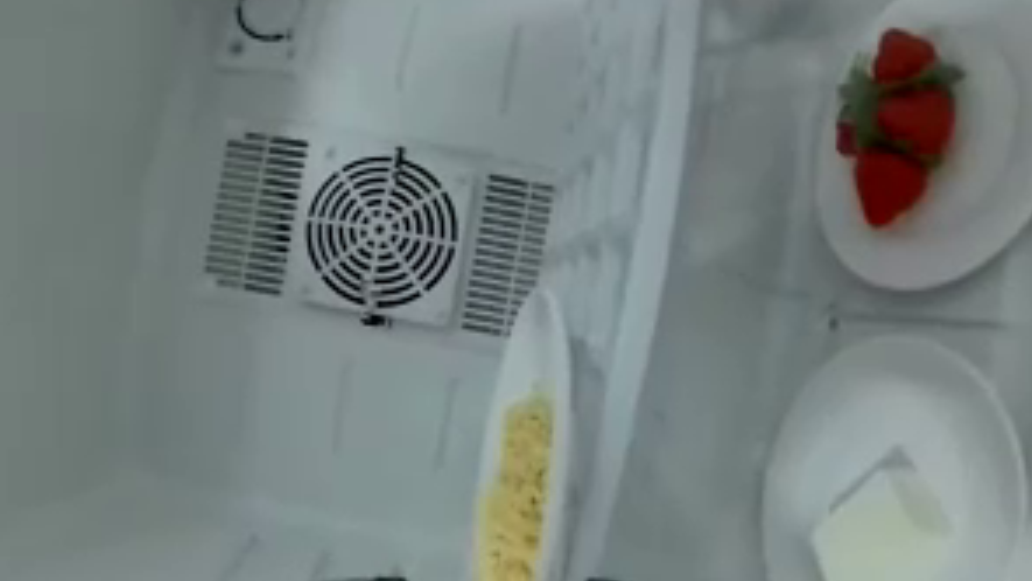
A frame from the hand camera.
How broad is the fan grille @ 379,222, in millimeters? No need to be exact. Answer: 82
How far back from the lens is the plate @ 970,225, in millimeters? No need to be exact. Answer: 170
